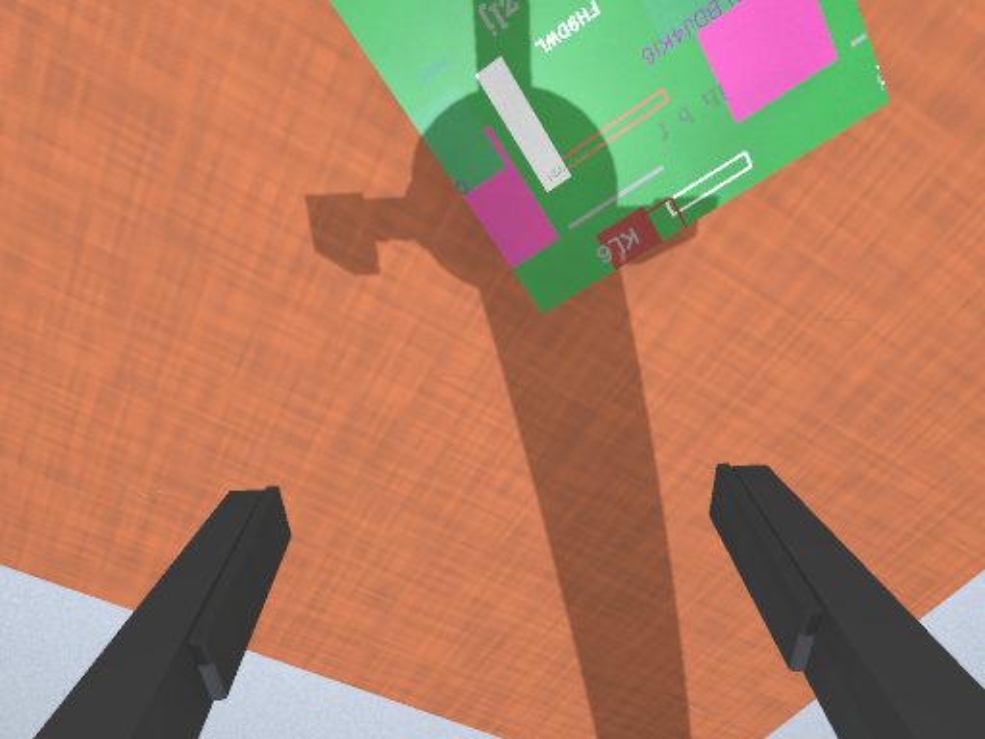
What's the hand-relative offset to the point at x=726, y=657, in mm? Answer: 127 to the right, then 208 down, then 120 forward
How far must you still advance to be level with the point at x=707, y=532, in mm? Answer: 120
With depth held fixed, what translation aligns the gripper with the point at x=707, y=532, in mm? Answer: 102 to the right, then 120 down
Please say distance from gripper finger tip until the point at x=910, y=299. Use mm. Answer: 198
